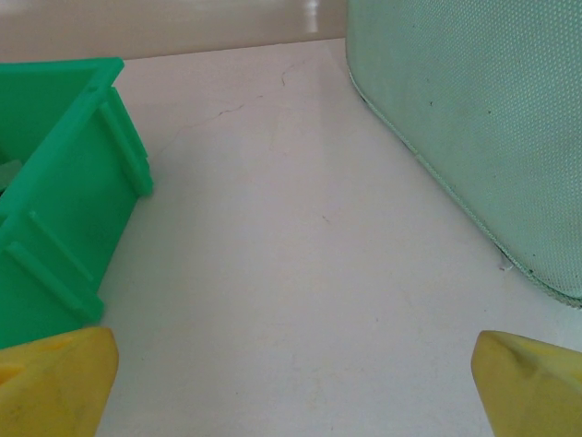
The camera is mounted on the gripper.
Question: Does the spot at pixel 492,394 or the spot at pixel 388,29 sit farther from the camera?
Answer: The spot at pixel 388,29.

Question: Figure out whether the spot at pixel 111,61 or the spot at pixel 289,118 is nearer the camera.
Answer: The spot at pixel 111,61.

Question: When you look at this picture and think about how far things are from the camera, which would you say is nearer, the spot at pixel 113,290 or the spot at pixel 508,399?
Answer: The spot at pixel 508,399.

Question: I need the actual distance from the spot at pixel 336,203 to the spot at pixel 508,399, not the on-screen one. Answer in inches. A rough figure will do.
Answer: About 6 inches.

